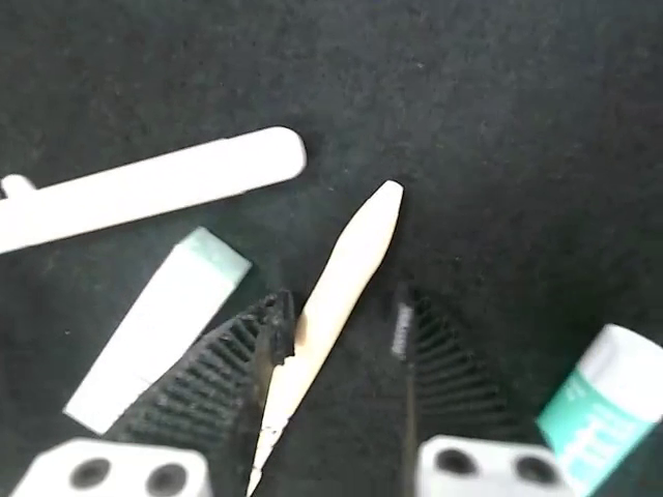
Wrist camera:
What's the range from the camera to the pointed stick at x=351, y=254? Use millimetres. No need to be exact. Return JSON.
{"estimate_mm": 119}
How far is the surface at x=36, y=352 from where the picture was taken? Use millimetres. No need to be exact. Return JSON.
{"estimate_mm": 150}
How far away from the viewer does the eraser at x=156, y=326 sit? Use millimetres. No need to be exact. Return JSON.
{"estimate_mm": 126}
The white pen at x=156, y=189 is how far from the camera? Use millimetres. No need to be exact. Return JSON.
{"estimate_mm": 118}
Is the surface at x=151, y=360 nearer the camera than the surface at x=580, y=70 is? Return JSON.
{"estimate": false}
